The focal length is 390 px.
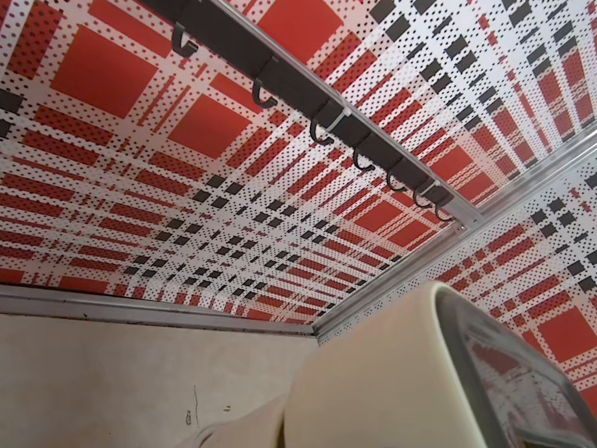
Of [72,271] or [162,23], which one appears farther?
[72,271]

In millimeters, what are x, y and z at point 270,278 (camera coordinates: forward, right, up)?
(784, -56, -107)

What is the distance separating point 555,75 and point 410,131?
21.0 cm

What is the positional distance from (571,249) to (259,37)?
25.17 inches

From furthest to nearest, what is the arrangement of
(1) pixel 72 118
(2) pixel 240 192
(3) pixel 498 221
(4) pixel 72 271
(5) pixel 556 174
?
1. (3) pixel 498 221
2. (5) pixel 556 174
3. (4) pixel 72 271
4. (2) pixel 240 192
5. (1) pixel 72 118

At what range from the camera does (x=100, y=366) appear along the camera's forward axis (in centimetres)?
55.1

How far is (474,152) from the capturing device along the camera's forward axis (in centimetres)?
62.7

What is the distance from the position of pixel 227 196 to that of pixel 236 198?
0.016m

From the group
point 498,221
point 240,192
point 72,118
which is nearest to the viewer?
point 72,118

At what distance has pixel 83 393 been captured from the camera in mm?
516

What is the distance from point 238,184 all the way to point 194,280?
25.5 cm

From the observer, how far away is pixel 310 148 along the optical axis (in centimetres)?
52.1

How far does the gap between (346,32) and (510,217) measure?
539 millimetres

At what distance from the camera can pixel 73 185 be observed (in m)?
0.468

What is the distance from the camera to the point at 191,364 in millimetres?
653

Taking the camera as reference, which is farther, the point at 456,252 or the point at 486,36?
the point at 456,252

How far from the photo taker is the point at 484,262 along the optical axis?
2.514 feet

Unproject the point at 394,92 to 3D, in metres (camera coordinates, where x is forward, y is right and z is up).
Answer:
(0.479, 0.116, 0.146)

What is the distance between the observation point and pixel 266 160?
0.520 m

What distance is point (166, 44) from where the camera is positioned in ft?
1.194

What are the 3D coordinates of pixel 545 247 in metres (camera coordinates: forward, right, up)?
(0.699, 0.454, -0.043)

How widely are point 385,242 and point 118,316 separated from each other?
0.502 meters
